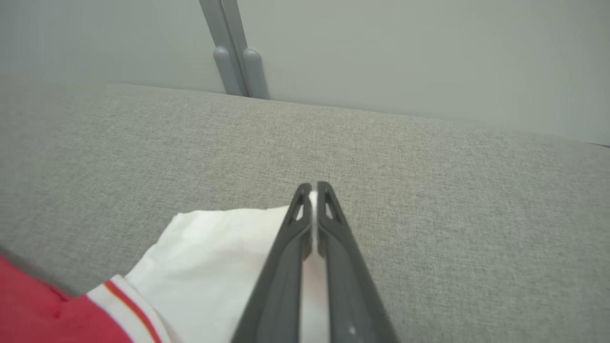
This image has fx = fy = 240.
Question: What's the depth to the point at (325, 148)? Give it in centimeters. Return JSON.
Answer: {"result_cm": 19.9}

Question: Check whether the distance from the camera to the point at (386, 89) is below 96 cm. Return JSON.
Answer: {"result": true}

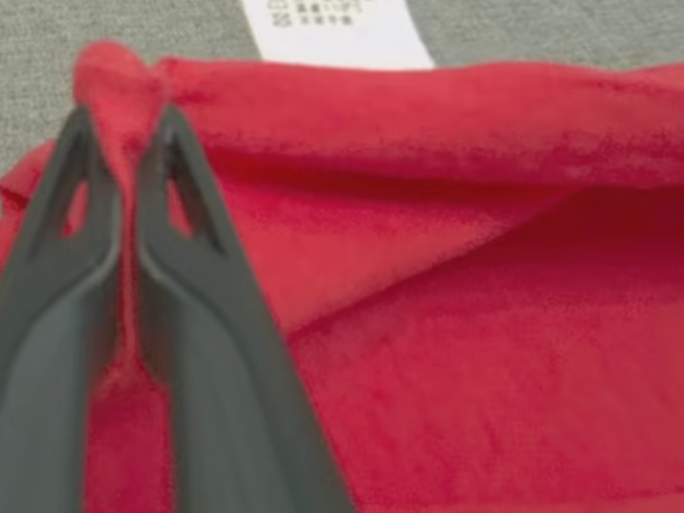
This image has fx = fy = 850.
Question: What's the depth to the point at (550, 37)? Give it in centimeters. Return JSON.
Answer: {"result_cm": 22.9}

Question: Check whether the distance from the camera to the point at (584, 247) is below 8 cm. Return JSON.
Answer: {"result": false}

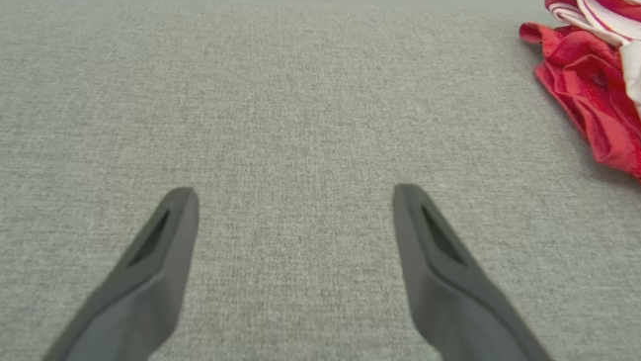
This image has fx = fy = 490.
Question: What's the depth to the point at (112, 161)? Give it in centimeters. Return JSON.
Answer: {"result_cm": 18.4}

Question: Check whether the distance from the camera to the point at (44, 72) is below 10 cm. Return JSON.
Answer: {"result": false}

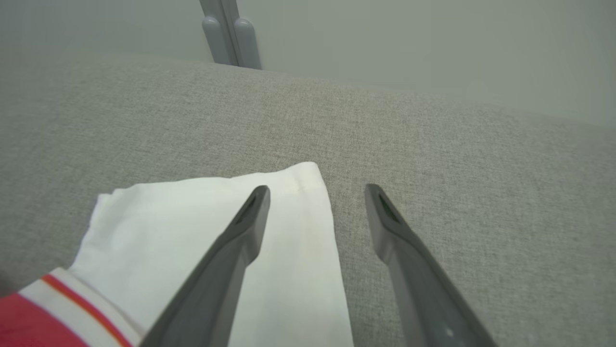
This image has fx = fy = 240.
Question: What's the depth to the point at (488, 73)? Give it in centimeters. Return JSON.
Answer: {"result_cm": 47.7}

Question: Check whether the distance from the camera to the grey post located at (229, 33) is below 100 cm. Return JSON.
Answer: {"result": true}

